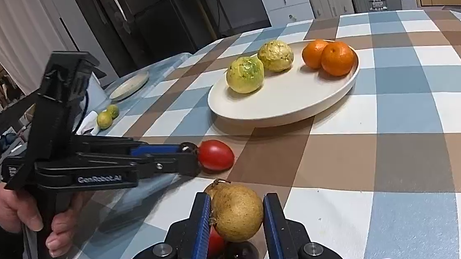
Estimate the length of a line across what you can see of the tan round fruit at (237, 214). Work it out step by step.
True size ≈ 2.8 cm
Edge pixels: (237, 184), (237, 241)
Apparent size = 241 − 184 = 57 px
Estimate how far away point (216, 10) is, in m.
2.190
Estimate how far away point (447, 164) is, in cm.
14.7
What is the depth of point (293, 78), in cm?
33.2
